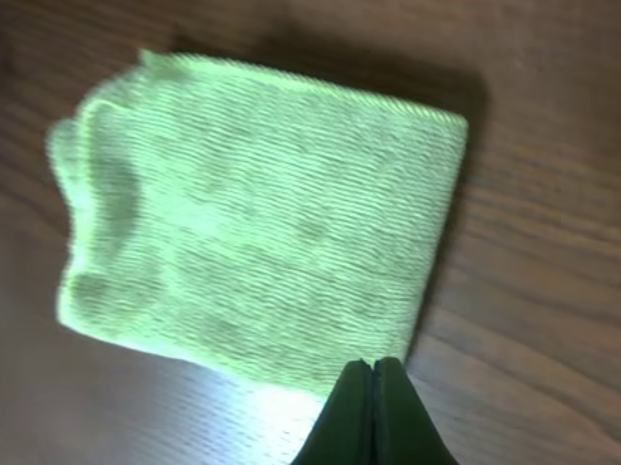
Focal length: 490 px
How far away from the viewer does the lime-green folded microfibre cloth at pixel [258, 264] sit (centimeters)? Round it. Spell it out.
nineteen centimetres
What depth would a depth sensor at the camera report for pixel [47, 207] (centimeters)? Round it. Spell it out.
twenty-seven centimetres
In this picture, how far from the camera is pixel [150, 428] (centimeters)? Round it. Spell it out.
twenty-six centimetres
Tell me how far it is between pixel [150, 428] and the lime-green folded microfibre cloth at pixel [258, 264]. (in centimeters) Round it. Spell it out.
thirteen centimetres
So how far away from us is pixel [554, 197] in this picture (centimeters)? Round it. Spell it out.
eighteen centimetres
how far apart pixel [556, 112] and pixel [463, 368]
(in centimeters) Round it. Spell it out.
eleven centimetres
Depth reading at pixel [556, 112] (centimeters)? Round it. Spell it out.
eighteen centimetres
